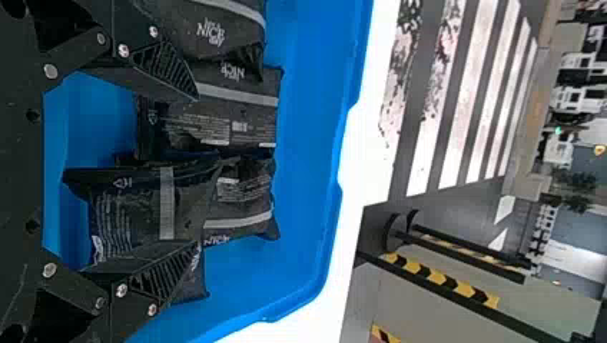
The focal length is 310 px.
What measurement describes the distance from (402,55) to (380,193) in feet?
3.066

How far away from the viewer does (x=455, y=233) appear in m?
3.929

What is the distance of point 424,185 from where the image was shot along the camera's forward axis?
9.066 ft

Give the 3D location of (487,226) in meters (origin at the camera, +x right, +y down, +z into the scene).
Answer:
(3.234, 0.994, 5.422)

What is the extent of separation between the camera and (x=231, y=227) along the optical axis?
256mm

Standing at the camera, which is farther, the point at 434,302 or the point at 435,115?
the point at 435,115

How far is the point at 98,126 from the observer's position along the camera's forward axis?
0.682 feet

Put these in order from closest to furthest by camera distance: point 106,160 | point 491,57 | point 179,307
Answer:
point 106,160, point 179,307, point 491,57

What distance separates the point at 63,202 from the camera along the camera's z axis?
19.2 cm

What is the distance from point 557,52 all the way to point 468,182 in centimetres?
341.4

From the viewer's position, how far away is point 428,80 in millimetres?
2341

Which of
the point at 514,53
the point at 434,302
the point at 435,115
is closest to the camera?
the point at 434,302

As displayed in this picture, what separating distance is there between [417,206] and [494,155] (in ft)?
8.529

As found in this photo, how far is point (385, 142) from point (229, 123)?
6.350 feet

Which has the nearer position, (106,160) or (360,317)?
(106,160)

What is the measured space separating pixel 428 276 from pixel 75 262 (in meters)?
2.459

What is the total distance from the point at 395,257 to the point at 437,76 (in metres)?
1.483

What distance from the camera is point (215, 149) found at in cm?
24.3

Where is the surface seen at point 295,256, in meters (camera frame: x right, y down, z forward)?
(-0.009, 0.092, 0.329)

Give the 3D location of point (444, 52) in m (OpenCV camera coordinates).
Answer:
(1.112, -0.938, 2.434)

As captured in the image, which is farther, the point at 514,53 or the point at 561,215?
the point at 561,215

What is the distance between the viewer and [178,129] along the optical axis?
0.220m

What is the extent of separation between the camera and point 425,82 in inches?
91.28
